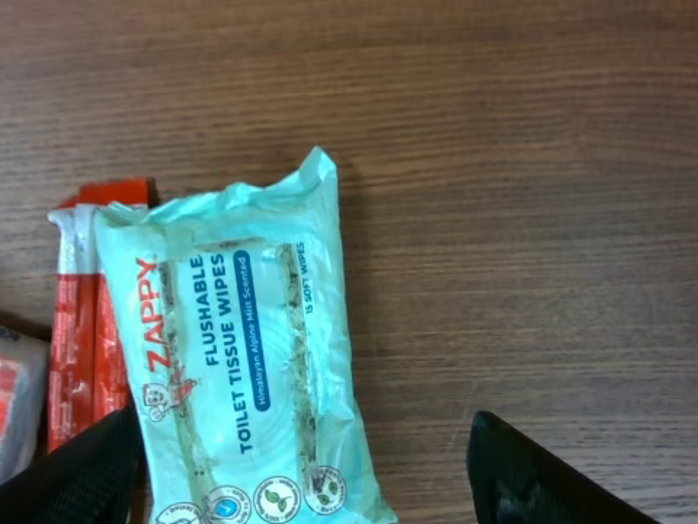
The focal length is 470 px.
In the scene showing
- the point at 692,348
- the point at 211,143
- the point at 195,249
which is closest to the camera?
the point at 195,249

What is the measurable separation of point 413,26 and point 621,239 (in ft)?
0.355

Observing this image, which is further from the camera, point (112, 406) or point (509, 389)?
point (509, 389)

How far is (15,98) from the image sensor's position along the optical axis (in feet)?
0.512

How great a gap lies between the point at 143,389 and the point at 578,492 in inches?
4.29

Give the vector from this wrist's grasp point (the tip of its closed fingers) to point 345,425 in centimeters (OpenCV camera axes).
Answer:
(0.8, 1.6, 5.3)

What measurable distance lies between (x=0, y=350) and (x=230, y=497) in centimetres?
8.5

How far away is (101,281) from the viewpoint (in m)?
0.148

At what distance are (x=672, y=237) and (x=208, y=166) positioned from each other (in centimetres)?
17.1

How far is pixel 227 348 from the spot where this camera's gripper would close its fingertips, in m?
0.051

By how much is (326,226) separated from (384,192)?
0.035m

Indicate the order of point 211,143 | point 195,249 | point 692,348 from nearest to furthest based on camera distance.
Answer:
point 195,249 → point 211,143 → point 692,348

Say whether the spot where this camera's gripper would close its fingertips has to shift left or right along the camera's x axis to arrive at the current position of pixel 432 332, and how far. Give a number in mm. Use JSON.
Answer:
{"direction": "right", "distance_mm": 40}

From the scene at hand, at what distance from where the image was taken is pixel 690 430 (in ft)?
0.615

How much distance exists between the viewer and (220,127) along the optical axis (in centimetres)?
16.4

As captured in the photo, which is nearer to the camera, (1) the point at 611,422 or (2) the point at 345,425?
(2) the point at 345,425

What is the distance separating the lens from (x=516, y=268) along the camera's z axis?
0.178 meters

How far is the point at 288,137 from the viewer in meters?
0.167

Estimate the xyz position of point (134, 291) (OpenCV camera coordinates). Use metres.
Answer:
(-0.062, 0.009, 0.130)

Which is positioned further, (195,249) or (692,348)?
(692,348)

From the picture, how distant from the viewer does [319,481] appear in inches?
5.59

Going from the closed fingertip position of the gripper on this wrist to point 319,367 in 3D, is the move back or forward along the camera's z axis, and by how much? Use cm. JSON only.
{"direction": "forward", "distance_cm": 5.0}

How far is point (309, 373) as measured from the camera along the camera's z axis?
0.144 m

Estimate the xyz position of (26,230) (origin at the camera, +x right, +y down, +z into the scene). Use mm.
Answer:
(-116, -11, 158)

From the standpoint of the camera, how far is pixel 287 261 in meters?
0.139

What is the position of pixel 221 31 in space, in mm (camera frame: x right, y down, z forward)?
(-45, -82, 164)

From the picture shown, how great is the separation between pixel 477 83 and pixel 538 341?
96 millimetres
